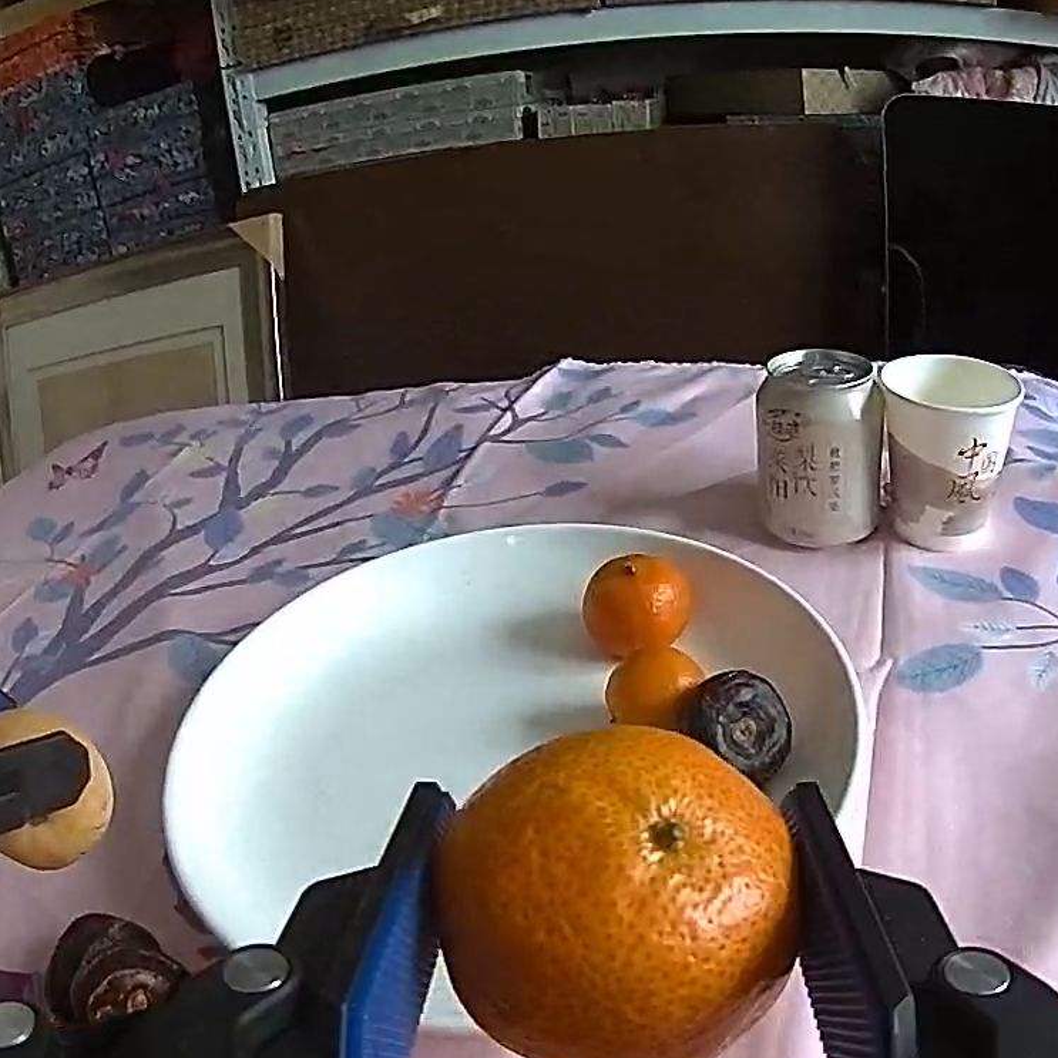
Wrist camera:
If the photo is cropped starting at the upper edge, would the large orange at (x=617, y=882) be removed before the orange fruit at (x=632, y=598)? No
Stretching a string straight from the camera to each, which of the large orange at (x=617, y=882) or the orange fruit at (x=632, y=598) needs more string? The orange fruit
